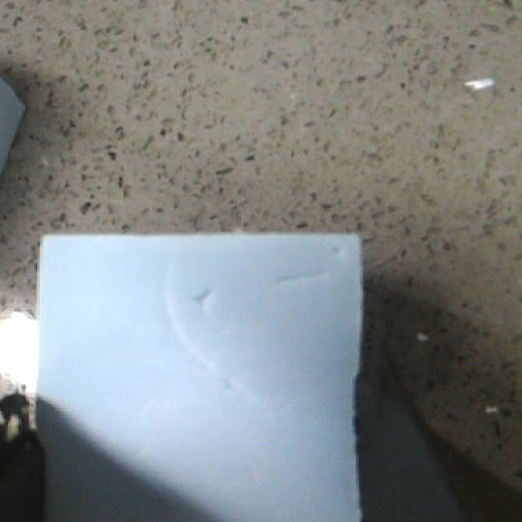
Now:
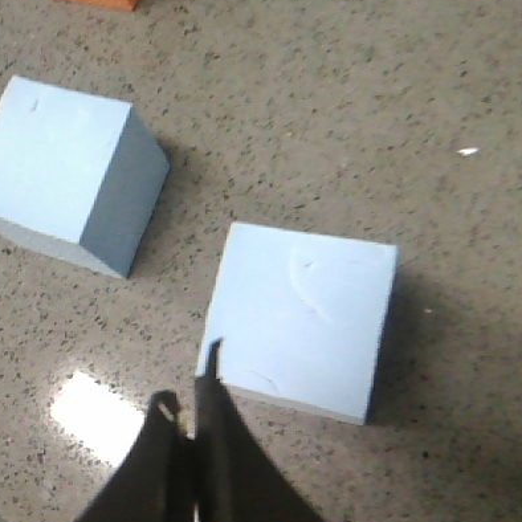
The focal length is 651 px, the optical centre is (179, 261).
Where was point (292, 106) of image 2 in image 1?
[210, 13]
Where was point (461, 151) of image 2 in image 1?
[470, 84]
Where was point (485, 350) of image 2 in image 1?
[506, 401]
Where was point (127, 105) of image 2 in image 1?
out of view
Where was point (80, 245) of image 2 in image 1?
out of view
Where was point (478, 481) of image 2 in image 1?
out of view
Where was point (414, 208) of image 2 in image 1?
[397, 175]
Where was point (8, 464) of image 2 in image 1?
out of view
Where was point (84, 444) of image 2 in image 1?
out of view
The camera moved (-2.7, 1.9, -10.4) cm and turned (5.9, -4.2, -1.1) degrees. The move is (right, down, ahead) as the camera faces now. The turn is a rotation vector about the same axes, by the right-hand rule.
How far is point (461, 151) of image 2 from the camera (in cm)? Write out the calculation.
Match in image 1: (470, 84)
Lens distortion: small
Without the rotation = (470, 84) rotated by (-5.9, 4.2, 1.1) degrees = (525, 155)
Shift in x = 525 - 461 = 64 px
Pixels from centre = 525 - 179 = 346 px
Depth = (focal length * move right - pixels from centre * move ahead) / shift = (651 * (-2.7) - 346 * (-10.4)) / 64 = (-1757.7 - (-3598.4)) / 64 = 1840.7 / 64 = 28.8 cm
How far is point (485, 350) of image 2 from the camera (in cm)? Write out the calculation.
Match in image 1: (506, 401)
Lens distortion: small
Without the rotation = (506, 401) rotated by (-5.9, 4.2, 1.1) degrees = (575, 488)
Shift in y = 488 - 350 = 138 px
Pixels from centre = 488 - 261 = 227 px
Depth = (focal length * move down - pixels from centre * move ahead) / shift = (651 * 1.9 - 227 * (-10.4)) / 138 = (1236.9 - (-2360.8)) / 138 = 3597.7 / 138 = 26.1 cm
